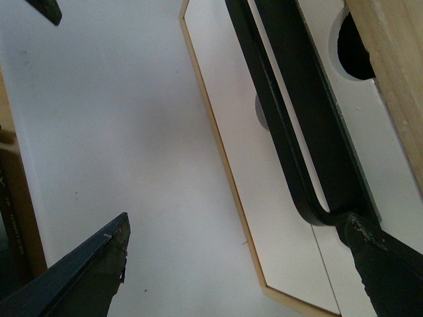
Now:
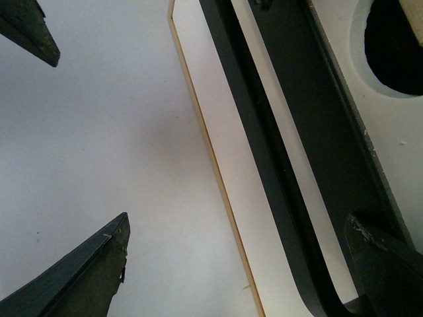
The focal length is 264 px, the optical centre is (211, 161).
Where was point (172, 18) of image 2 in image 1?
[184, 18]
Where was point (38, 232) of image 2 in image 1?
[76, 192]
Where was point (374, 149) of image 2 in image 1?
[341, 114]
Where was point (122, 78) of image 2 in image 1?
[142, 68]
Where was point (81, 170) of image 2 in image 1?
[110, 143]
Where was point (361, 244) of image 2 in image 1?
on the gripper
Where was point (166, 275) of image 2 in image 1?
[180, 231]
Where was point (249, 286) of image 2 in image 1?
[246, 242]
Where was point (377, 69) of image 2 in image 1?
[344, 63]
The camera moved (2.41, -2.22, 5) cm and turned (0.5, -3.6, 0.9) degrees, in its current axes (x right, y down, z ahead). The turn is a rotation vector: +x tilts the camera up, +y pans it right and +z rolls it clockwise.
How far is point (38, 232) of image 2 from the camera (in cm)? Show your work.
In image 1: (76, 192)
Lens distortion: small
Corrected for the turn = (76, 192) rotated by (-0.5, 3.6, -0.9) degrees = (97, 195)
Disparity in x = 97 - 38 = 59 px
Pixels from centre = 97 - 211 = -114 px
Depth = (focal length * move right - pixels from centre * move ahead) / disparity = (264 * 2.41 - (-114) * 5) / 59 = (636.24 - (-570)) / 59 = 1206.24 / 59 = 20.4 cm
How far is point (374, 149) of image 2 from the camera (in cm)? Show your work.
In image 1: (341, 114)
Lens distortion: small
Corrected for the turn = (341, 114) rotated by (-0.5, 3.6, -0.9) degrees = (361, 113)
Disparity in y = 113 - 149 = -36 px
Pixels from centre = 113 - 161 = -48 px
Depth = (focal length * move down - pixels from centre * move ahead) / disparity = (264 * (-2.22) - (-48) * 5) / (-36) = (-586.08 - (-240)) / (-36) = -346.08 / (-36) = 9.6 cm
